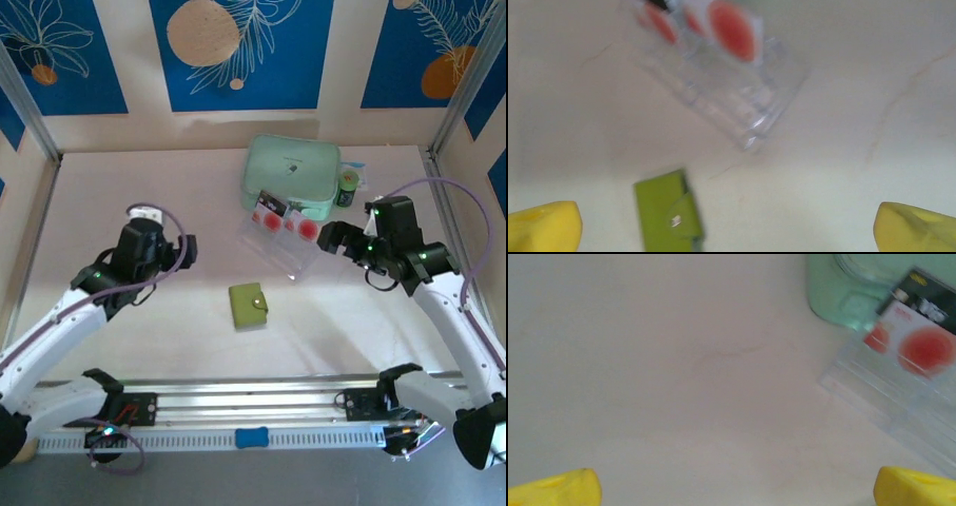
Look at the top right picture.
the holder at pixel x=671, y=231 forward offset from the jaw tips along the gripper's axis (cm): 16.5
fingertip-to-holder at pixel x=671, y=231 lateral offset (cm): 6.2 left
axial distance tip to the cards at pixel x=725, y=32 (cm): 16.5
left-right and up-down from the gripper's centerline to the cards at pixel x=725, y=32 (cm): 0.2 left, then 2.3 up
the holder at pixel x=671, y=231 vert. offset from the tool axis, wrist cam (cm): 19.7 down
